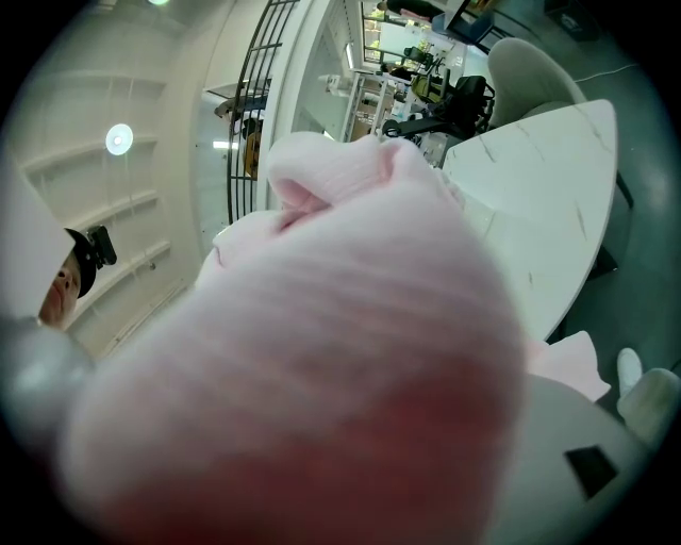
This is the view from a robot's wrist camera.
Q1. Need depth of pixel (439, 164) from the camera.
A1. 216.3 cm

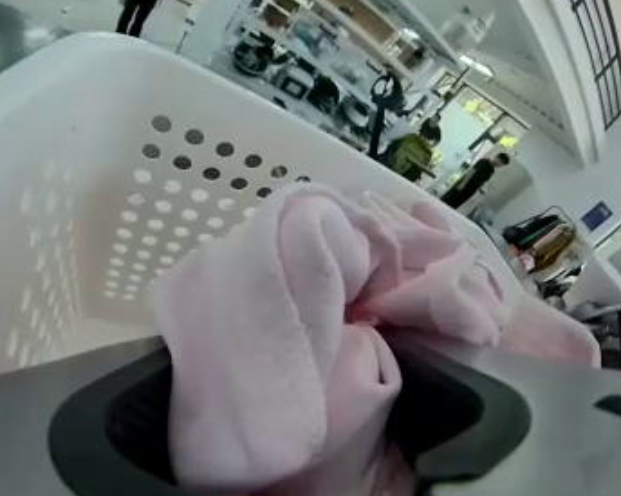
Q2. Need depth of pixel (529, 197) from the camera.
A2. 398.8 cm

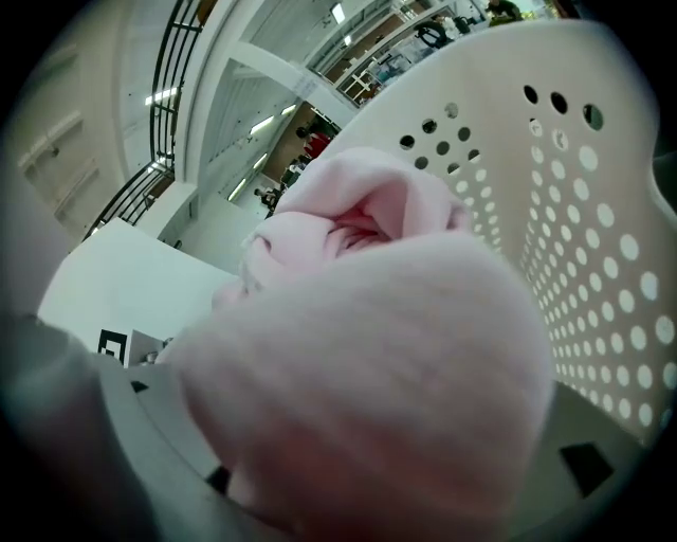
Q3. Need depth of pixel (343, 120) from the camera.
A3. 145.5 cm

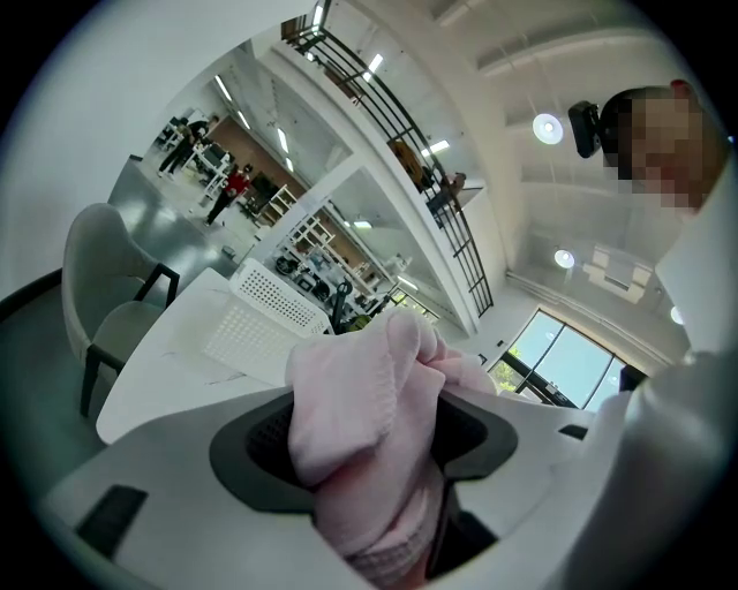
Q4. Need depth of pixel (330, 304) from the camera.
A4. 320.5 cm

